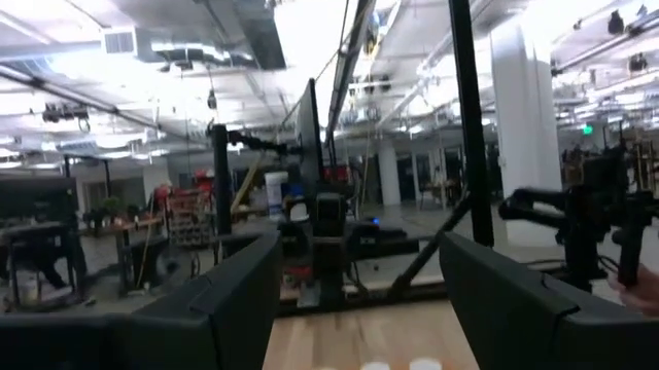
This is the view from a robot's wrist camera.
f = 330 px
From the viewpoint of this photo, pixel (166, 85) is 444.3 cm away.
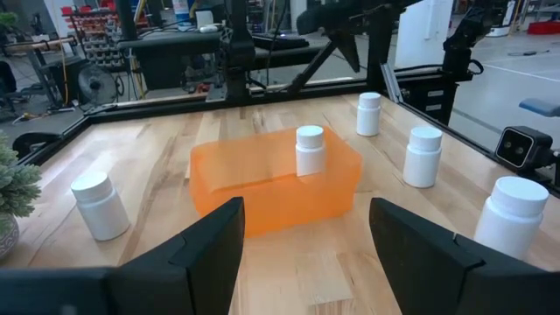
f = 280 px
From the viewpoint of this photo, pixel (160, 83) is 104.1 cm away.
